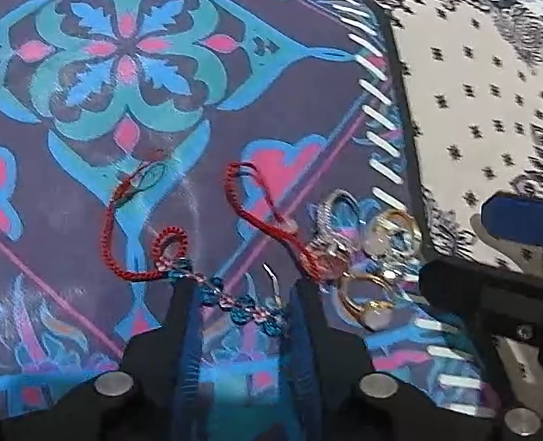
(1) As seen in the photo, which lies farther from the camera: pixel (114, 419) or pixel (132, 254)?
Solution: Pixel (132, 254)
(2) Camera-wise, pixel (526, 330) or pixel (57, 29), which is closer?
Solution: Pixel (526, 330)
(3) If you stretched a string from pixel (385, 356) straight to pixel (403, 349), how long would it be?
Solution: ~7 mm
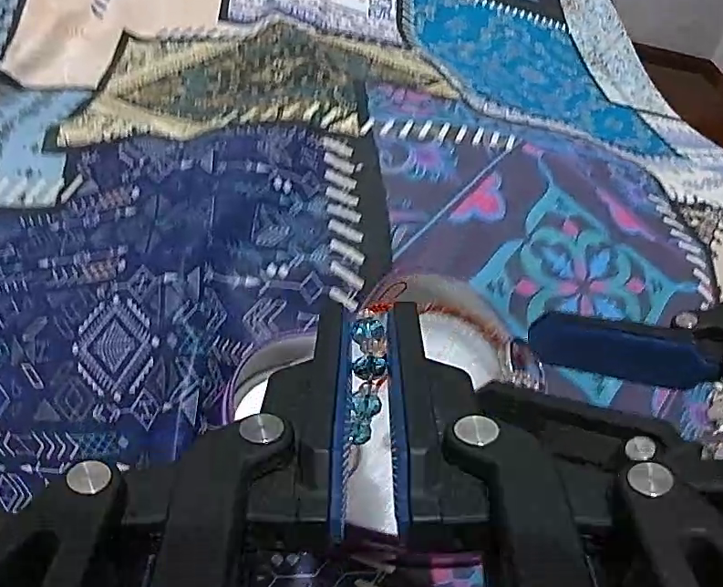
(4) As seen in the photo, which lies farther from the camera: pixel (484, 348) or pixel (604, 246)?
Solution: Pixel (604, 246)
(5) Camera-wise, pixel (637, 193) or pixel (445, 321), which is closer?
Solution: Pixel (445, 321)
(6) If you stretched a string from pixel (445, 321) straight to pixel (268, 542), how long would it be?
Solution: ~130 mm
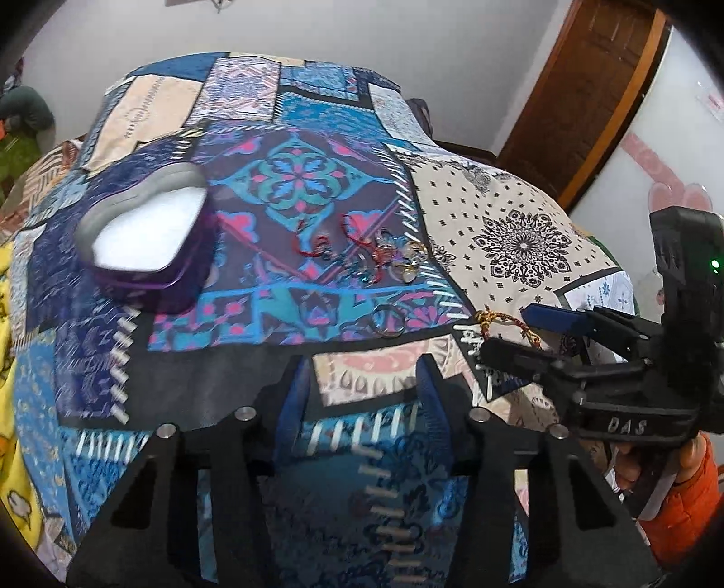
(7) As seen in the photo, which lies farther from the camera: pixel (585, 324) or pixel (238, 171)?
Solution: Pixel (238, 171)
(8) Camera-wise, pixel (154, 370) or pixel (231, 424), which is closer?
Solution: Pixel (231, 424)
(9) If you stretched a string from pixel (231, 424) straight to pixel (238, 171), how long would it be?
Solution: ~192 mm
